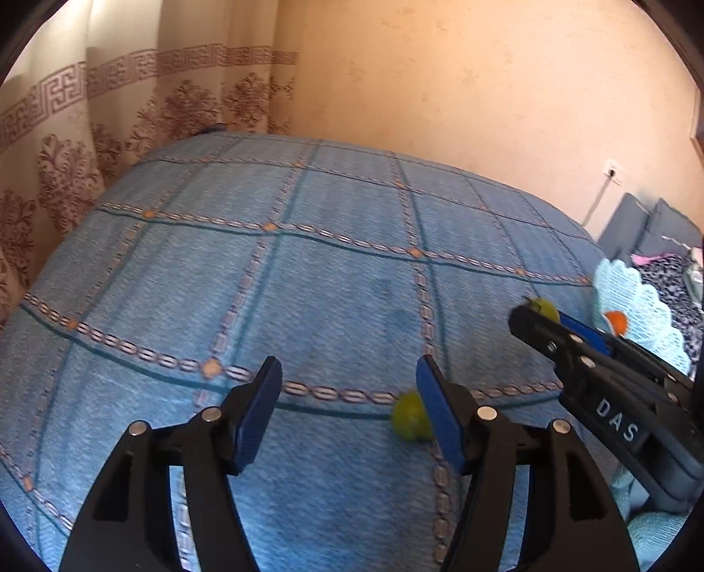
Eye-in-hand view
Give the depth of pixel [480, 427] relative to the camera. It's 2.7 inches away.
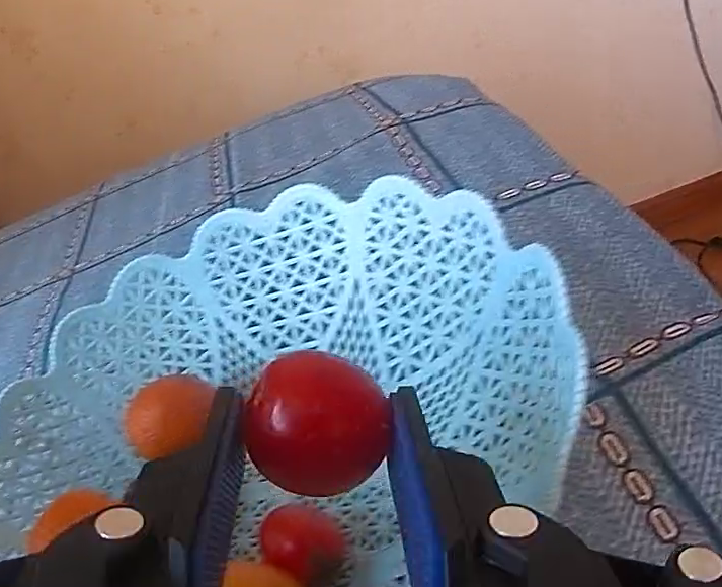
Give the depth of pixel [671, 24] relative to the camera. It's 44.2 inches away.
